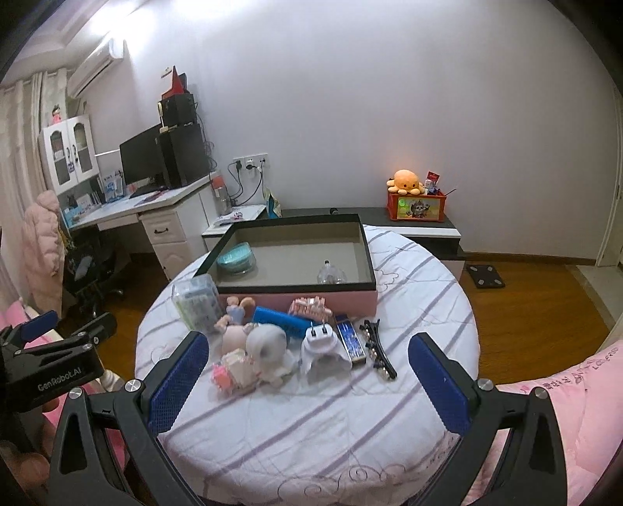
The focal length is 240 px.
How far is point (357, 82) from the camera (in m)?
1.056
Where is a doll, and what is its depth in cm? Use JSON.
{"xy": [233, 323], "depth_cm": 30.5}
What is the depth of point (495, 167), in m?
1.131
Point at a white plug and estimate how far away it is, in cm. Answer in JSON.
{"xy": [322, 346], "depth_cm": 24.9}
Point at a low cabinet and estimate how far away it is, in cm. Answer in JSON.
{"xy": [421, 230], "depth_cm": 116.8}
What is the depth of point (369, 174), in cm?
136.6
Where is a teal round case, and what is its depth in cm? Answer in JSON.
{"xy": [235, 257], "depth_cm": 43.4}
